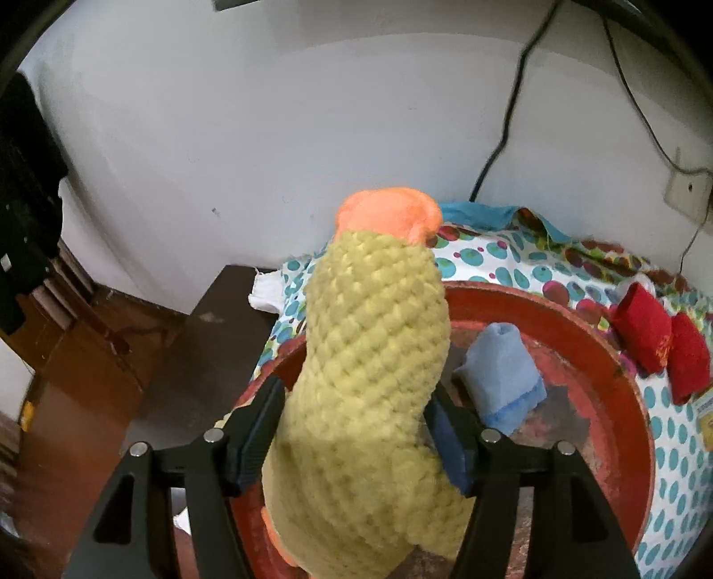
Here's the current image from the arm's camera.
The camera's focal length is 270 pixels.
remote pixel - not found
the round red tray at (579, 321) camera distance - 6.3 in
